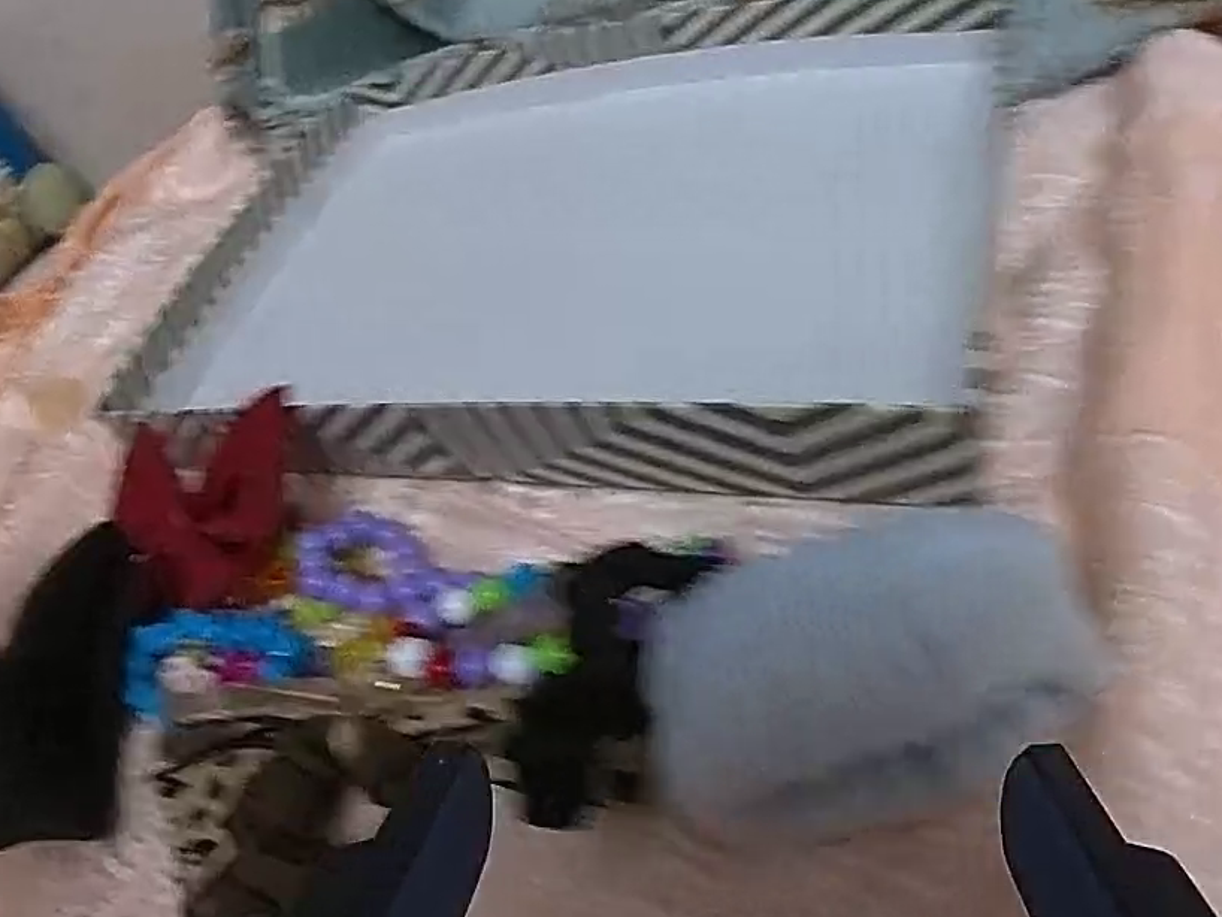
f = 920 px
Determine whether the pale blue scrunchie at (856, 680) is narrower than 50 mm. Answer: No.
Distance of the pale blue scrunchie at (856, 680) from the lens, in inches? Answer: Somewhere near 5.9 in.
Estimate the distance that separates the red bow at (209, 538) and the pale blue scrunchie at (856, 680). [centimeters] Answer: Around 19.9 cm, point to point.
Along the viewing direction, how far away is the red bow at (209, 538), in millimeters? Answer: 242 mm, roughly.
